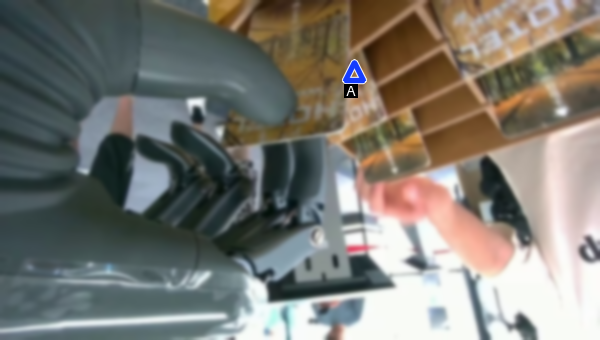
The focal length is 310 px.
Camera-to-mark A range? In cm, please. 13.3cm.
